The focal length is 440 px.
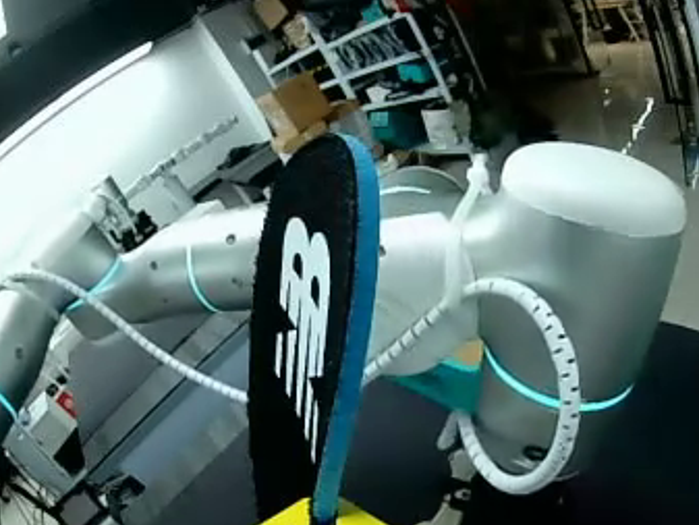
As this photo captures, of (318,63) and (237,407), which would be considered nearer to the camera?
(237,407)

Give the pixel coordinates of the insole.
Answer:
(310, 349)

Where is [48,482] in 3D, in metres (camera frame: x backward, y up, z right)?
(-1.548, -1.007, -1.475)

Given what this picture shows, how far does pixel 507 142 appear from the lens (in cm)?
329.0

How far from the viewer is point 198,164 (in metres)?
4.585

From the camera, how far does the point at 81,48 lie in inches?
142.12

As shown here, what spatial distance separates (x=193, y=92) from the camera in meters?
4.505

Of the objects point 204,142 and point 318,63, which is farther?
point 318,63

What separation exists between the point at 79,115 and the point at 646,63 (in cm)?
660.7

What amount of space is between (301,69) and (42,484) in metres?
4.601

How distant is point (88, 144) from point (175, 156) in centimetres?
114.2

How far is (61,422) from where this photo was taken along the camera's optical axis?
206.9 cm

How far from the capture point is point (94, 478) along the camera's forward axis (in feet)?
3.475

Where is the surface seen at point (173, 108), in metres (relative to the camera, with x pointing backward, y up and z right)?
(-4.388, 1.783, -1.905)

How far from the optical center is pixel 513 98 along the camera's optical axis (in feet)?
11.046

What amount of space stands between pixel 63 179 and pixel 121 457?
12.364ft

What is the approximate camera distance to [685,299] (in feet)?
4.913

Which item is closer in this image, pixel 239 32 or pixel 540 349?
pixel 540 349
